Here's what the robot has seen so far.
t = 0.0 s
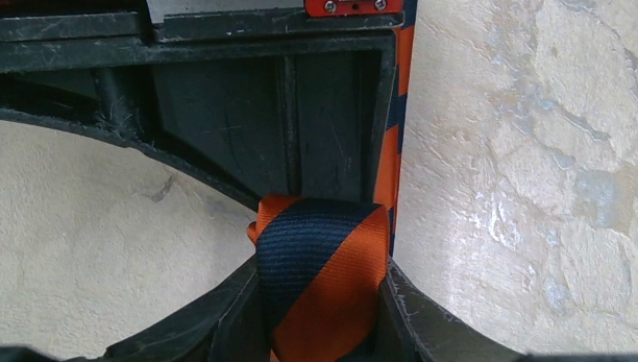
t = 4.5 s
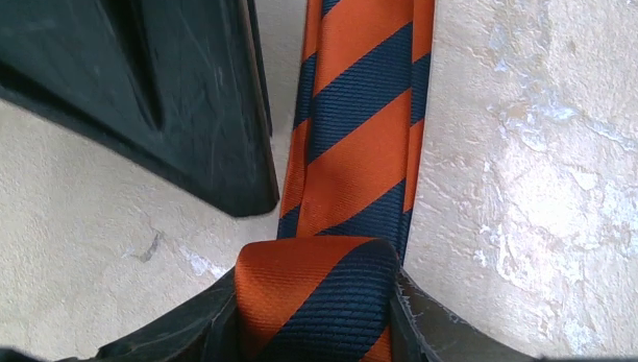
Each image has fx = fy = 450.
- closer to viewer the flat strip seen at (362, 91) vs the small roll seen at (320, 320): The small roll
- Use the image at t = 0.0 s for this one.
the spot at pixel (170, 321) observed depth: 8.9 cm
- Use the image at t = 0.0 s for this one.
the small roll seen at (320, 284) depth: 11.7 cm
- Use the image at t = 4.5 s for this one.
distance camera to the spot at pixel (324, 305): 10.6 cm
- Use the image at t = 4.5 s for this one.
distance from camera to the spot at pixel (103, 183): 17.5 cm
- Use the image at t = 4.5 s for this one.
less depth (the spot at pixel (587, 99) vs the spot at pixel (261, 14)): The spot at pixel (587, 99)
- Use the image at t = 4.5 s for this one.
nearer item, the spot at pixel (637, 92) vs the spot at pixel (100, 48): The spot at pixel (100, 48)
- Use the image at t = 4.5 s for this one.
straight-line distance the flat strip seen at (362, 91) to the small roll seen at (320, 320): 8.7 cm
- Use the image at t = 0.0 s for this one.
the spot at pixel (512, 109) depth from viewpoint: 18.4 cm
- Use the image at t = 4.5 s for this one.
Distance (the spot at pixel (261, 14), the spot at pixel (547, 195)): 12.9 cm
